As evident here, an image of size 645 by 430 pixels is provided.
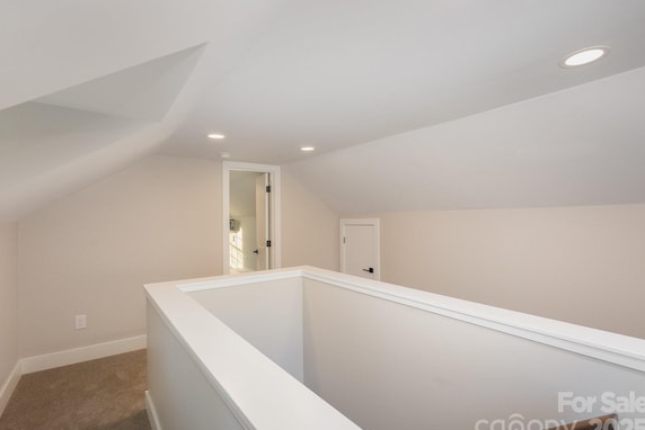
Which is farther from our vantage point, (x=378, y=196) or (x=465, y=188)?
(x=378, y=196)

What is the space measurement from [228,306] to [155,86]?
5.25 feet

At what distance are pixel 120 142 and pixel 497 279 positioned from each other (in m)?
3.19

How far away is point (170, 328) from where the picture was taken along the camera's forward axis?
1.40 metres

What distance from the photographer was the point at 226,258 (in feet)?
11.9

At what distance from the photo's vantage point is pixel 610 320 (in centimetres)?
229

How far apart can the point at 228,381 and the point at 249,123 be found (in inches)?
71.7

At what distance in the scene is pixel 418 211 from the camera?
3557mm

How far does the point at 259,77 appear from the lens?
1521mm

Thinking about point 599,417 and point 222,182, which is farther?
point 222,182

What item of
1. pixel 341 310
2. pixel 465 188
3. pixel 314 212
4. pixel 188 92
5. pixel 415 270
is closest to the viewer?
pixel 188 92

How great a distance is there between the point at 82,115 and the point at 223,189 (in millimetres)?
2104

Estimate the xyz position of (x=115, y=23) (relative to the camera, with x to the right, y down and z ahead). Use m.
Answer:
(-0.44, -0.41, 0.63)

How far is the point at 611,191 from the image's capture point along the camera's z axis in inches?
86.4

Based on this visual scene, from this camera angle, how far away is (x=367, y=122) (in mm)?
2292

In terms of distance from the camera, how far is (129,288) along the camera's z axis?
302 cm

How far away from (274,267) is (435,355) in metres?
2.77

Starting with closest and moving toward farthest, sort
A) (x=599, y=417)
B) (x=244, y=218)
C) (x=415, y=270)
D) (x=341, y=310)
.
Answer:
(x=599, y=417), (x=341, y=310), (x=415, y=270), (x=244, y=218)

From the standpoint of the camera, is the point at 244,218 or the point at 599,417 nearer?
the point at 599,417

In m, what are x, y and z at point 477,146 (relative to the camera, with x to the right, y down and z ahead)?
(1.20, -0.53, 2.40)

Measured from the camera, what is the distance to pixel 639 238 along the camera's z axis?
85.2 inches

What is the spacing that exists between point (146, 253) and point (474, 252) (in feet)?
11.0

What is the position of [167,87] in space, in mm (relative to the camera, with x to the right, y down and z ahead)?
(-630, -518, 1212)
